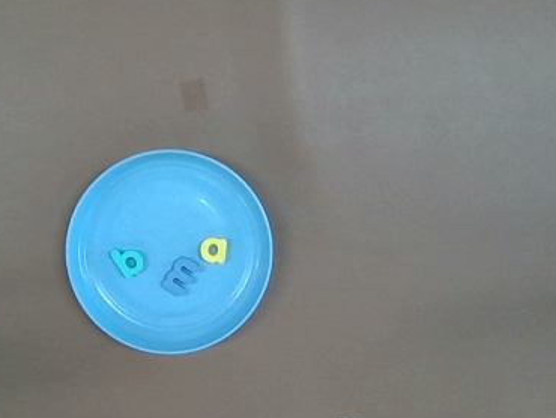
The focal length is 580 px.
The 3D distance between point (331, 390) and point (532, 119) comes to 340 millimetres.
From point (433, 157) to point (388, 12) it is 149 millimetres.
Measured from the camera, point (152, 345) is 560 millimetres away.
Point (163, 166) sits 555 millimetres from the camera.
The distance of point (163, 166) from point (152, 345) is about 175 millimetres.
